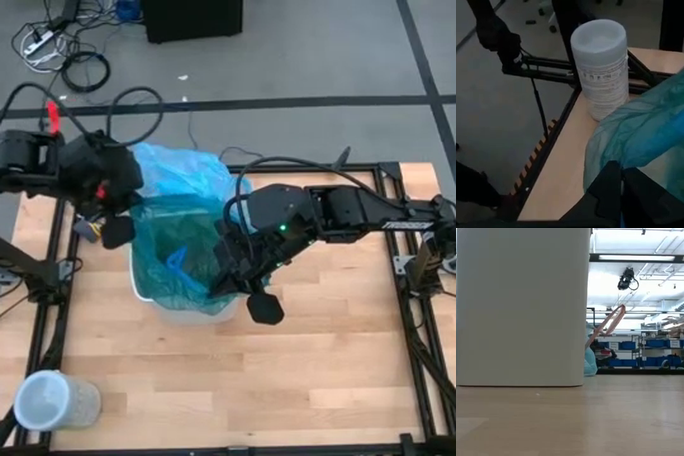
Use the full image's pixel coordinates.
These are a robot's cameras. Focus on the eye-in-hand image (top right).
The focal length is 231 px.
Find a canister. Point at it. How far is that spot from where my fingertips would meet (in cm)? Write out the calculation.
Where the fingertips would meet: pixel (621, 169), depth ~ 10.9 cm
Canister: pixel (601, 65), depth ~ 44.3 cm
Forward = object depth - fingertip depth = 44.3 - 10.9 = 33.4 cm
Right of the fingertips ~ -0.7 cm
Down from the fingertips ~ -14.2 cm
Straight-line distance = sqrt(forward**2 + right**2 + down**2) = sqrt(33.4**2 + (-0.7)**2 + (-14.2)**2) = 36.3 cm
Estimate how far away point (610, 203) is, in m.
0.07
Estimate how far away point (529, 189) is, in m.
0.53
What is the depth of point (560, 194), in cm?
51.0
